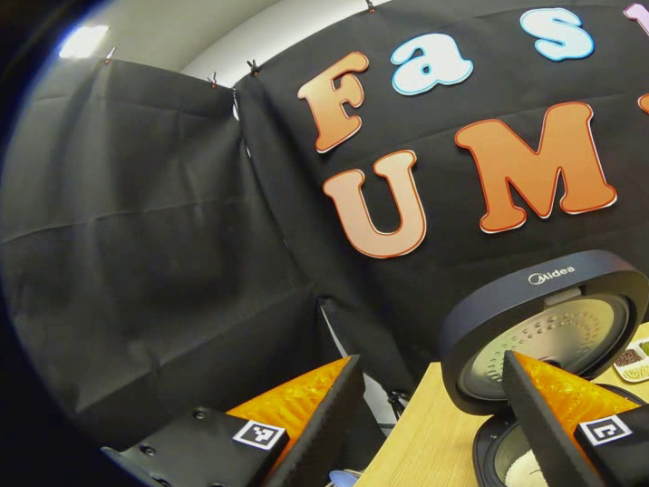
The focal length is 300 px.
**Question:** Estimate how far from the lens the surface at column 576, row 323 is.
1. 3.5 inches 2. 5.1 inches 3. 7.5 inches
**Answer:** 3

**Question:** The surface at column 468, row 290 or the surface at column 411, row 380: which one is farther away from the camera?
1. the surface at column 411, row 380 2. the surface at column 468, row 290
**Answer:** 1

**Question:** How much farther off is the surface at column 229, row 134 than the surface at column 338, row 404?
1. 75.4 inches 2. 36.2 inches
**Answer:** 2

